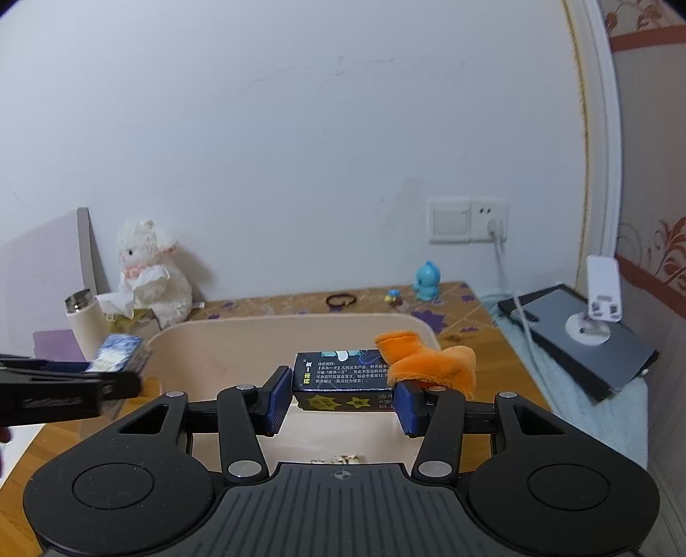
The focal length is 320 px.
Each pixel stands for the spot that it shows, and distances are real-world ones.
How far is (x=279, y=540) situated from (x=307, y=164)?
0.603 meters

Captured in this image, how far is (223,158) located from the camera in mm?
572

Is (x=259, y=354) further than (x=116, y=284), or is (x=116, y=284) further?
(x=116, y=284)

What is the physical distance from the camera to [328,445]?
30.0 cm

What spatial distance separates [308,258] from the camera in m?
0.651

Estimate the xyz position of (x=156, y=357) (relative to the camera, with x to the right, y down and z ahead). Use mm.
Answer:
(-209, 85, 309)

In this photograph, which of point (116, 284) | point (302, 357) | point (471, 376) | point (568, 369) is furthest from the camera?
point (116, 284)

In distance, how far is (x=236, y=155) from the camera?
0.571 m

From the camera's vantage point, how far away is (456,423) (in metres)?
0.073

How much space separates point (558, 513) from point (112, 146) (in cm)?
83.6

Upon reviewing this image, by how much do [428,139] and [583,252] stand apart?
0.466 m

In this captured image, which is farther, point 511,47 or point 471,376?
point 511,47

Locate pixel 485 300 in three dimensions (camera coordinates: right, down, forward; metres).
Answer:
(0.310, 0.046, 0.652)

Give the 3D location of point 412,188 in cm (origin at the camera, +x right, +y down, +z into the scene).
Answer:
(13.2, -17.4, 59.3)

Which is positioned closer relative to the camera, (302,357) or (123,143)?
(302,357)

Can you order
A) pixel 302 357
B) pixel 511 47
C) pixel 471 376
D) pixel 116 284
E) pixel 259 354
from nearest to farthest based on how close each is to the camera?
1. pixel 471 376
2. pixel 302 357
3. pixel 259 354
4. pixel 511 47
5. pixel 116 284

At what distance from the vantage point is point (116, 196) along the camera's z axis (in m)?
0.594

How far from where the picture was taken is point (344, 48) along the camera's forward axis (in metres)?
0.489

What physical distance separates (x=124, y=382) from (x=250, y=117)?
1.767ft

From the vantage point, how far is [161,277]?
0.546 meters

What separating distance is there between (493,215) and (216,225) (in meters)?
0.569

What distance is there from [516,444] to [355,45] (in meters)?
0.640

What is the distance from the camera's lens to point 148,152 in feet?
1.836
